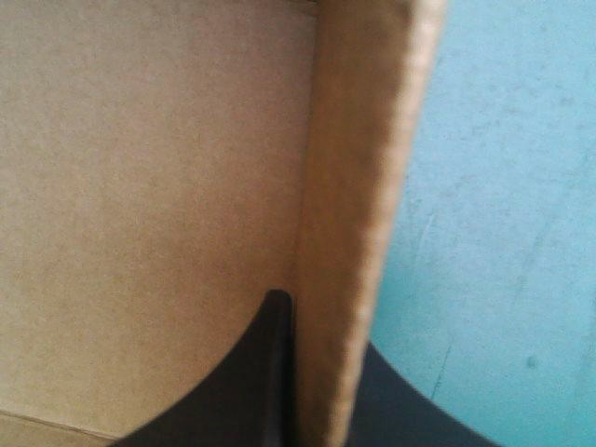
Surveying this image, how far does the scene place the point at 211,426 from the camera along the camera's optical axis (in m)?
0.063

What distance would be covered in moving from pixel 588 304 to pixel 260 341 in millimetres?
150

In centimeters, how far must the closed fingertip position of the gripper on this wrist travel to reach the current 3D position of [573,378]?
12.9

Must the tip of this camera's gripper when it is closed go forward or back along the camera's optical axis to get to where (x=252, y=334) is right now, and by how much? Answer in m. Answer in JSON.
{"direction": "back", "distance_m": 0.029}

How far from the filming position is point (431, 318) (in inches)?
7.09

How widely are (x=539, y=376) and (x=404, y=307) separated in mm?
60

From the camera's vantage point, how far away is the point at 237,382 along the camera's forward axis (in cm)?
7.7

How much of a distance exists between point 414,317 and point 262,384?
0.387 ft

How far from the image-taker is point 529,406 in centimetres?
18.4

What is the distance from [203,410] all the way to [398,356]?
131mm

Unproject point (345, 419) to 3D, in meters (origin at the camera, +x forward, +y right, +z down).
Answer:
(0.067, 0.007, 0.031)

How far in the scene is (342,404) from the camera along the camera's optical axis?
0.071m

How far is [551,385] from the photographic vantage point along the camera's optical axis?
0.183m

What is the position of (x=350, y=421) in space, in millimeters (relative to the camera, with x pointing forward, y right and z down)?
(65, 8, 31)

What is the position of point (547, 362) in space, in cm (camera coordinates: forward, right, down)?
(18.1, 9.7, 6.3)

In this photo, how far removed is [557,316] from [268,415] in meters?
0.155

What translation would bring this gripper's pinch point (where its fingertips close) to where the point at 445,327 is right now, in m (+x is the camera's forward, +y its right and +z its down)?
(0.058, 0.056, 0.017)

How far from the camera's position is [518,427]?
18.4cm

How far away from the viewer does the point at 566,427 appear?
18.3cm

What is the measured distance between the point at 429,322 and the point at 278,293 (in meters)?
0.090

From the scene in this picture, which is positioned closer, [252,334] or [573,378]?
[252,334]

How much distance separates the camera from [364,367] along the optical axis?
0.083 meters
